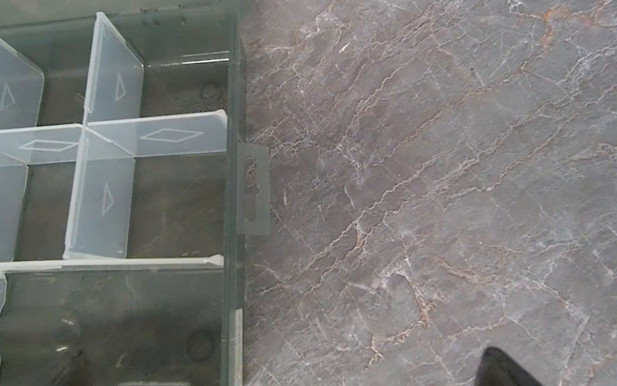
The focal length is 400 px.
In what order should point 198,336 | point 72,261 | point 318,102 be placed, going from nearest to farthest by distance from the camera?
point 72,261
point 198,336
point 318,102

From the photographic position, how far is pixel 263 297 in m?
0.228

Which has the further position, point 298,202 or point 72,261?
point 298,202

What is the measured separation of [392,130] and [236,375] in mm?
150

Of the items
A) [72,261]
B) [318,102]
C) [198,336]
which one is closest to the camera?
[72,261]

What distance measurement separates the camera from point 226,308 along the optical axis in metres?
0.180

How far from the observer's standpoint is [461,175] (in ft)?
0.769

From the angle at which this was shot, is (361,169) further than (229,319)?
Yes

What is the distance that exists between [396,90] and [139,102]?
0.540ft

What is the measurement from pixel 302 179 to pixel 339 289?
2.44 inches

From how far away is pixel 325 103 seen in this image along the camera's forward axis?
0.249 m

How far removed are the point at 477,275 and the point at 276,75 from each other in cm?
16.0

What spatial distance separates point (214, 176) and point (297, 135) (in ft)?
0.183

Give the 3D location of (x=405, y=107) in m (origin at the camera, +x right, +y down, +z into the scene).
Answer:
(0.058, -0.050, 0.245)

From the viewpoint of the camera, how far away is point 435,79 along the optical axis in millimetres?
247

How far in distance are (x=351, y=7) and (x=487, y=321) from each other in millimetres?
193

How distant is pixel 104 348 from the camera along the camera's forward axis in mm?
226

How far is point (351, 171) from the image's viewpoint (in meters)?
0.239

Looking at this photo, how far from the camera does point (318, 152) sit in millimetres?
243

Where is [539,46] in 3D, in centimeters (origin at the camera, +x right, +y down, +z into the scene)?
(14.1, -8.5, 24.7)

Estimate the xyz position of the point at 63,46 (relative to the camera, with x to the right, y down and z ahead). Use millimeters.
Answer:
(-155, -87, 236)

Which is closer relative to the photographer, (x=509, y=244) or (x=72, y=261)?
(x=72, y=261)

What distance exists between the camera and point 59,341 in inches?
9.01
